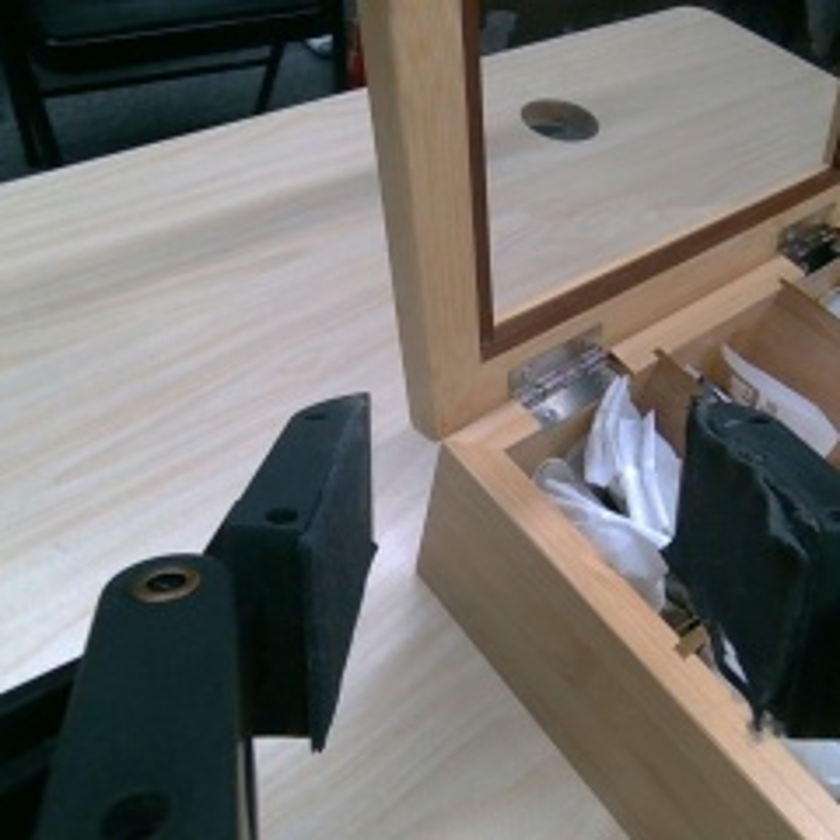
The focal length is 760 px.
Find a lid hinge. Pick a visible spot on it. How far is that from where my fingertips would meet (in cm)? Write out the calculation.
Where the fingertips would meet: pixel (530, 470), depth ≈ 11.4 cm
Lid hinge: pixel (561, 383), depth ≈ 22.7 cm
Ahead = object depth - fingertip depth = 22.7 - 11.4 = 11.3 cm
Right of the fingertips ≈ 1.9 cm
Down from the fingertips ≈ -1.9 cm
Straight-line distance = sqrt(ahead^2 + right^2 + down^2) = sqrt(11.3^2 + 1.9^2 + (-1.9)^2) = 11.6 cm
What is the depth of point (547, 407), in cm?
22.0
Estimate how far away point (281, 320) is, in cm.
33.0
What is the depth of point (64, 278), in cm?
32.8
